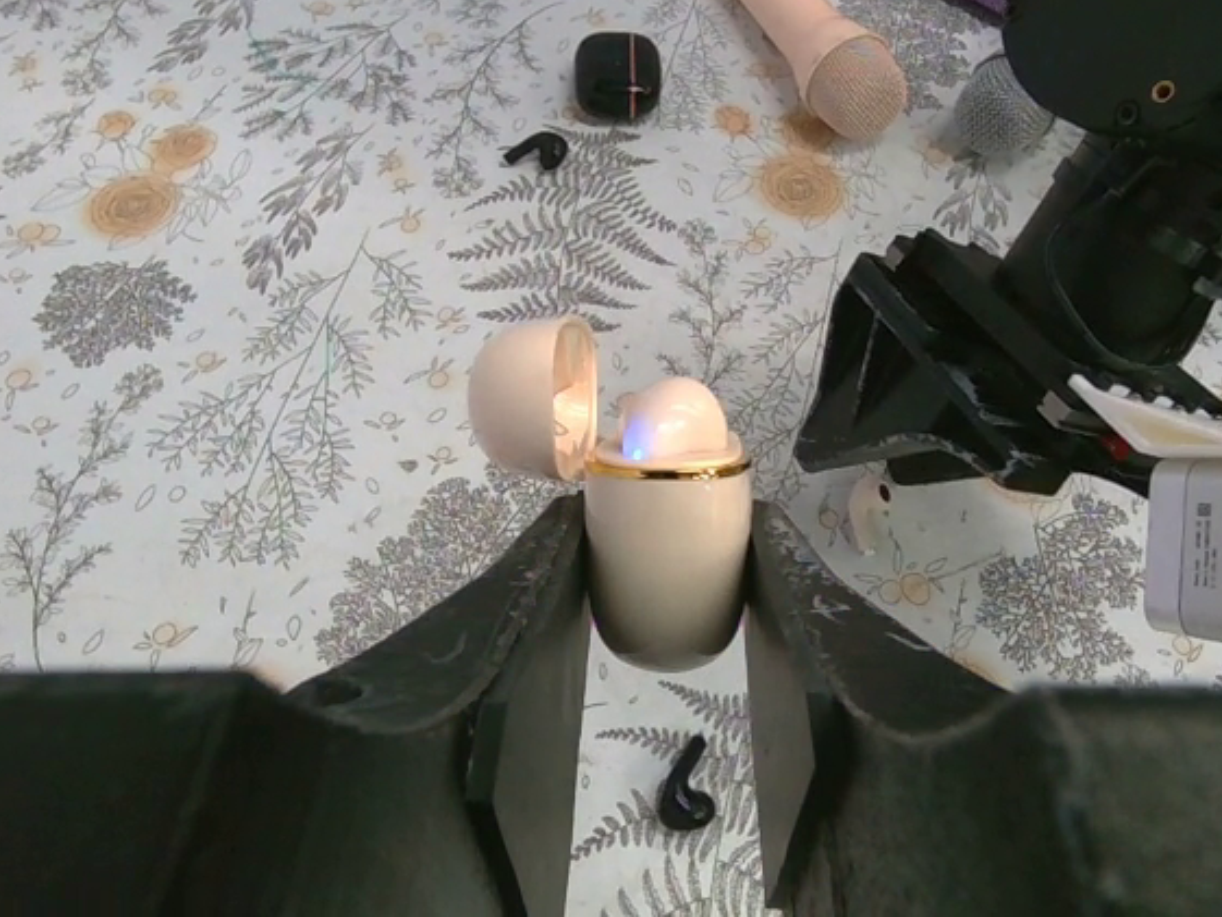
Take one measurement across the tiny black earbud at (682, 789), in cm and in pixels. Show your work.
Real size ≈ 2.3 cm
Opposite edges: (677, 756), (690, 831)
Apparent size = √((690 − 677)² + (831 − 756)²) = 76 px
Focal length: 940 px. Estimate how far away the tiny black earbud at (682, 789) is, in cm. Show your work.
Depth = focal length × real size / apparent size = 940 × 2.3 / 76 = 28.4 cm
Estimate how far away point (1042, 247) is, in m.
0.270
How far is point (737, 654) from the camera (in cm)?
33.6
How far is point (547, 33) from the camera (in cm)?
51.3
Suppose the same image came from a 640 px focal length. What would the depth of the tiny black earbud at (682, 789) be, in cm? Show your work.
Depth = focal length × real size / apparent size = 640 × 2.3 / 76 = 19.4 cm
